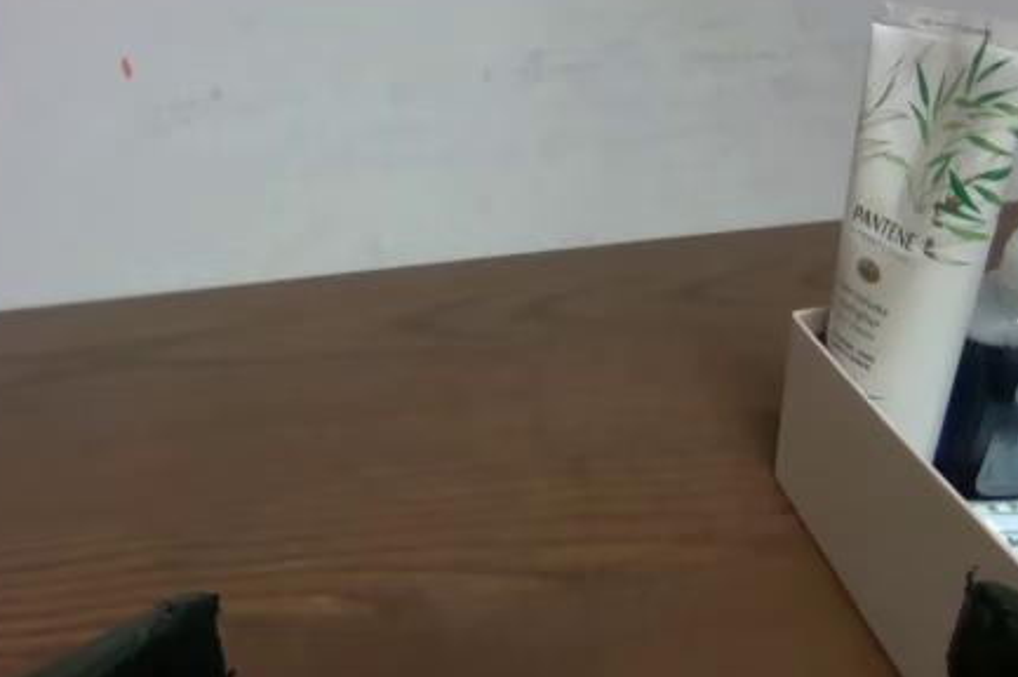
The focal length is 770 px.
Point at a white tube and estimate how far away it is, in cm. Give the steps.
Location: (955, 62)
Edge pixels: (862, 387), (965, 15)
Apparent size = √((965 − 862)² + (387 − 15)²) = 386 px
Actual size ≈ 12.8 cm
Depth = focal length × actual size / apparent size = 770 × 12.8 / 386 = 25.5 cm
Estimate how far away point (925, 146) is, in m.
0.247
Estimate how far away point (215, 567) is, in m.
0.342
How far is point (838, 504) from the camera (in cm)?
30.4
